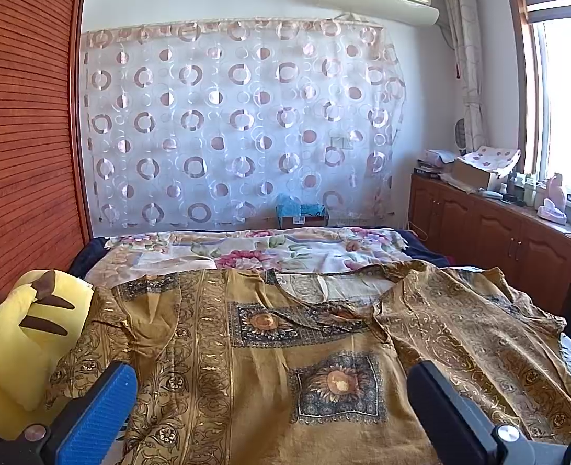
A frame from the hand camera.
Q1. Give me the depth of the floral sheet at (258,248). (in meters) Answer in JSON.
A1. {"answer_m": 1.298}

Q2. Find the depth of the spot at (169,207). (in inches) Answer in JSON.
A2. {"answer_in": 82.1}

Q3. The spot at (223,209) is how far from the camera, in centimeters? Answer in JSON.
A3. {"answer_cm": 214.4}

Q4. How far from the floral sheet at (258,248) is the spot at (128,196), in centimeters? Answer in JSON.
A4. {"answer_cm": 124.2}

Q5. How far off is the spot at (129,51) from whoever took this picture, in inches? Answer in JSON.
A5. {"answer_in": 68.5}

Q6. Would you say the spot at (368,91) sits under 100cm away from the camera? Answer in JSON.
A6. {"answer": false}

